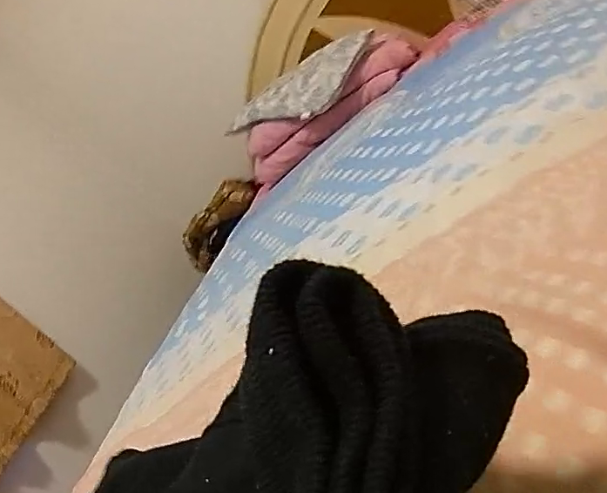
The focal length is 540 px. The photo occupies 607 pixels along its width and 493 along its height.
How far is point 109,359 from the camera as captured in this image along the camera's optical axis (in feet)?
6.144

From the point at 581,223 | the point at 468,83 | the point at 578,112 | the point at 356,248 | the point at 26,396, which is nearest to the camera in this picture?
the point at 581,223

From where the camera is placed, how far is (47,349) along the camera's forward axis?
1.688 metres

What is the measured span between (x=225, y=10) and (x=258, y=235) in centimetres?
119.4

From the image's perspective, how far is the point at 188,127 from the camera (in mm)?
2178

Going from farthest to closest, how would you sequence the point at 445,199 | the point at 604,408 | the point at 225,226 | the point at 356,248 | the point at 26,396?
1. the point at 225,226
2. the point at 26,396
3. the point at 356,248
4. the point at 445,199
5. the point at 604,408

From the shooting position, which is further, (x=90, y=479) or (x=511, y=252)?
(x=90, y=479)

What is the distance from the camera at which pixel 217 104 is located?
2.089 meters

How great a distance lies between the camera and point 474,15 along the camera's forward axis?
138.1 centimetres

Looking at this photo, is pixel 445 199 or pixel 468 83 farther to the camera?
pixel 468 83

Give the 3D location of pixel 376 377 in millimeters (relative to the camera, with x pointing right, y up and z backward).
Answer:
(15, -27, -110)

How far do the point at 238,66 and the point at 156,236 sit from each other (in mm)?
816

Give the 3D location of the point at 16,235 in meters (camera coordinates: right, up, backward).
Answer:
(-1.094, 0.102, -1.884)

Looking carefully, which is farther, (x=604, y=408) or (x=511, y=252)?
(x=511, y=252)

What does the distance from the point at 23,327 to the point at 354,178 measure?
138.8cm

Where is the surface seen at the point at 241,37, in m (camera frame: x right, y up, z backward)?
(-0.237, 0.794, -1.921)

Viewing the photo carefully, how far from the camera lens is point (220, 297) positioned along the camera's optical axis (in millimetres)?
922

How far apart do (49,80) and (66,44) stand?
0.207 m

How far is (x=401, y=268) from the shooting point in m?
0.407

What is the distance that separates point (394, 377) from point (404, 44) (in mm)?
1462

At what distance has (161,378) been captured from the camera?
0.825 m

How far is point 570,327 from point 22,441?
171.3 cm

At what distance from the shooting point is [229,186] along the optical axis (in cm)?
201.7
